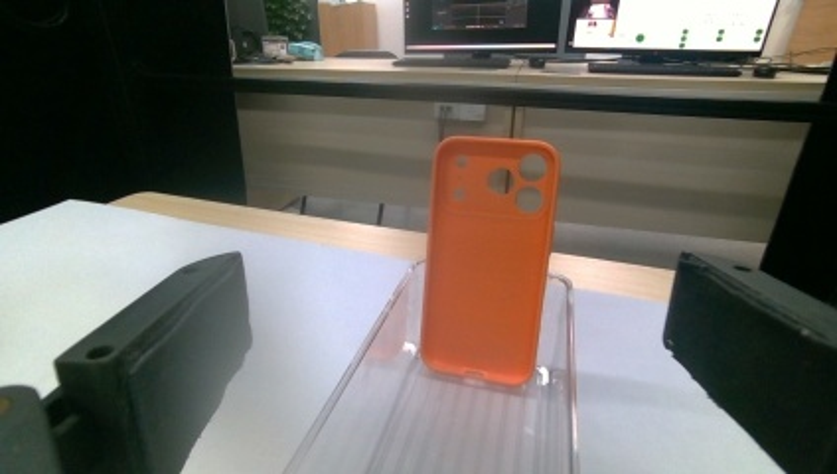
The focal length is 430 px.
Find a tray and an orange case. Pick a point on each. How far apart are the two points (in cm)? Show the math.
Tray: at (407, 419), depth ~ 25.3 cm
Orange case: at (490, 237), depth ~ 26.8 cm
Offset in the image plane ~ 11.9 cm
Depth offset = 26.8 - 25.3 = 1.5 cm
Total distance = sqrt(offset in the image plane**2 + depth offset**2) = sqrt(11.9**2 + 1.5**2) = 12.0 cm
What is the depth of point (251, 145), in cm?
172.6
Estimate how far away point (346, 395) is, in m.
0.19
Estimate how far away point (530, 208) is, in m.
0.26
